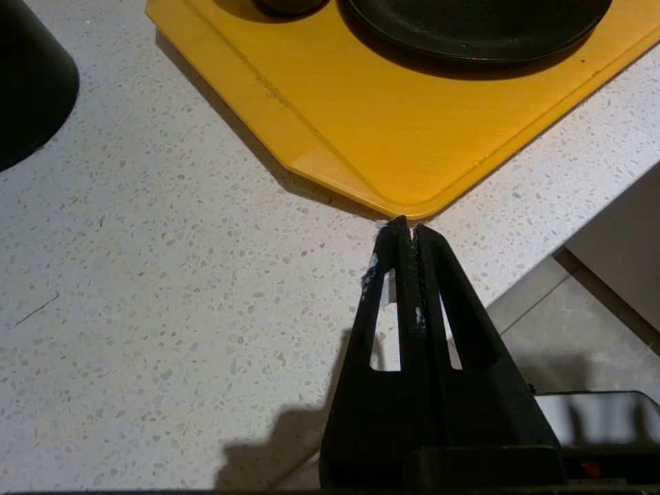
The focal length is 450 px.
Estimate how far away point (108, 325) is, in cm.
24.7
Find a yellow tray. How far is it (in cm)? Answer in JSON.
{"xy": [394, 133], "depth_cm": 29.6}
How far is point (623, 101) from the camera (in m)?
0.309
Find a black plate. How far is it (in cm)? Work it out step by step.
Position in the image: (456, 29)
Edge pixels: (372, 31), (590, 31)
Size in the image = 590 − 372 = 218 px
Physical size ≈ 15.5 cm
Distance = focal length × physical size / size in the image = 450 × 15.5 / 218 = 32.0 cm
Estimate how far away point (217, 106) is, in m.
0.312
